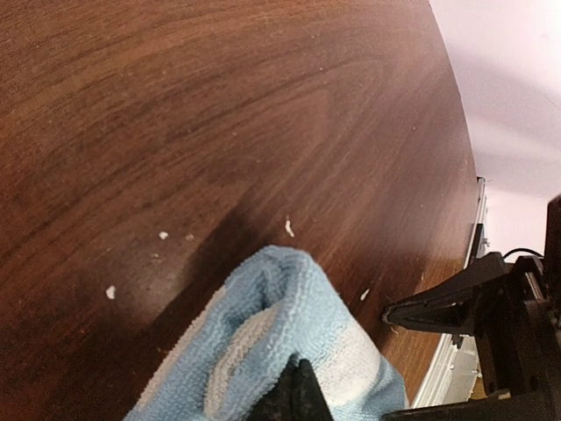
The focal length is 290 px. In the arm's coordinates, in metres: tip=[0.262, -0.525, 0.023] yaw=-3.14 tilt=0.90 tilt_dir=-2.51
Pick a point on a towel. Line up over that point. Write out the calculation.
Towel: at (277, 309)
Where the gripper would land: (265, 360)
Error right in the picture ≈ -0.016 m (as if seen from straight overhead; perspective puts the point's pixel right of the landing spot)
Error up in the picture ≈ 0.027 m
Picture right, in the arm's axes = (cos(yaw), sin(yaw)) = (cos(-3.14), sin(-3.14)) = (-1.000, -0.002)
Picture up, in the arm's axes = (-sin(yaw), cos(yaw)) = (0.002, -1.000)
Move = error right · picture right + error up · picture up = -0.016 · (-1.000, -0.002) + 0.027 · (0.002, -1.000) = (0.016, -0.027) m
Goal = tip + move = (0.262, -0.525) + (0.016, -0.027) = (0.278, -0.552) m
Distance to move = √(0.016² + (-0.027)²) = 0.031 m
Lined up before moving (within 0.02 m)? 0.031 ≥ 0.02, so no
